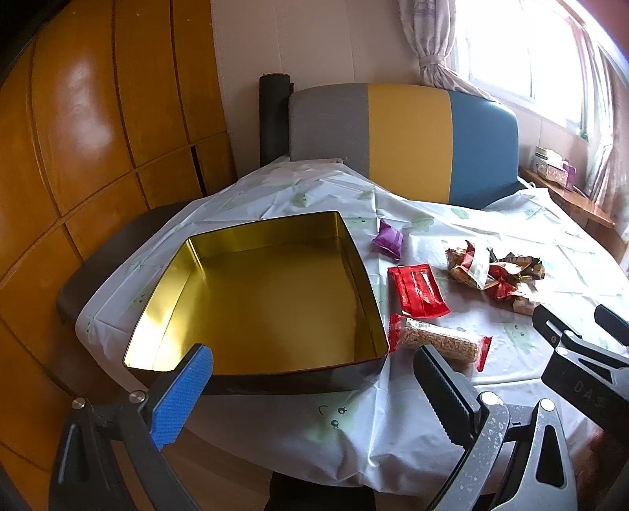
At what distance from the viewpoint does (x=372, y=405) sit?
0.646 ft

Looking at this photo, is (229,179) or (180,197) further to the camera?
(229,179)

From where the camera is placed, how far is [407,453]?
0.156m

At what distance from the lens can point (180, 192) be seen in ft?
3.307

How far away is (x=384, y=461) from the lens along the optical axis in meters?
0.156

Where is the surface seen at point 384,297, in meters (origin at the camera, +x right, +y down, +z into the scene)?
(0.093, 0.030, 0.303)

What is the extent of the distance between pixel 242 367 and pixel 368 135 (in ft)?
3.345

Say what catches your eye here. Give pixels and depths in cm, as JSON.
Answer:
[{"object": "gold tin", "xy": [362, 276], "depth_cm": 27.7}]

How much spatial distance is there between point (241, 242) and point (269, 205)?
7.22 inches

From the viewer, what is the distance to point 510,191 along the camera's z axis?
31.35 inches

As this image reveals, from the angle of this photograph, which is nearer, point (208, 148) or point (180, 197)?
point (180, 197)

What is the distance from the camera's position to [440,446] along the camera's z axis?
151 millimetres

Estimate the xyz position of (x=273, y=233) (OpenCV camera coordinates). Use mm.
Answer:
(-68, -71, 409)

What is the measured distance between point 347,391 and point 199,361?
16.0cm

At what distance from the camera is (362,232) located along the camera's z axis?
42.3 cm

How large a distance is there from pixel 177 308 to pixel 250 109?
1.362 m

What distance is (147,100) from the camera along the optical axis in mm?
644

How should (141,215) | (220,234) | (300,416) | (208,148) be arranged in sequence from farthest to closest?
(208,148) → (141,215) → (220,234) → (300,416)
